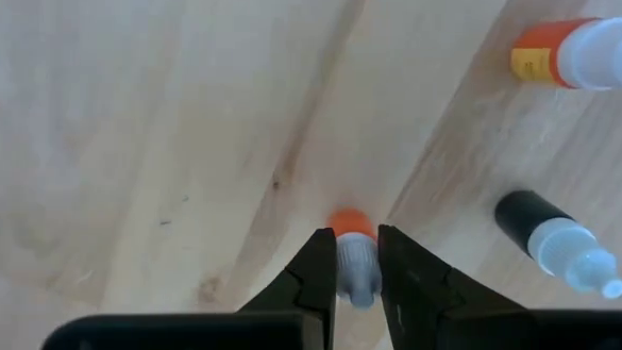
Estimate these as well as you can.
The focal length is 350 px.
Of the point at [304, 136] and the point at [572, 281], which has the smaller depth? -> point at [572, 281]
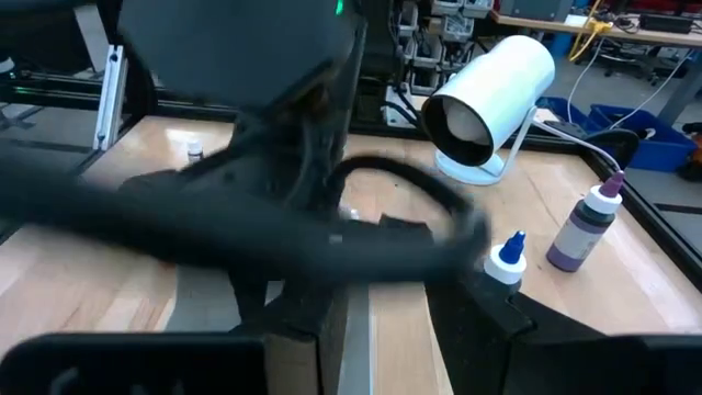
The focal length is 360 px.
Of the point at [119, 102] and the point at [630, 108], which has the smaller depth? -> point at [119, 102]
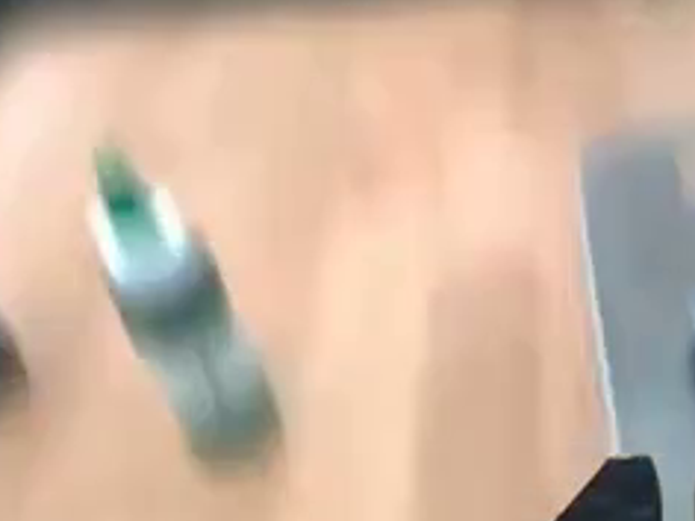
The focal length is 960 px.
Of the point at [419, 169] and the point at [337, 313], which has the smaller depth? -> point at [337, 313]
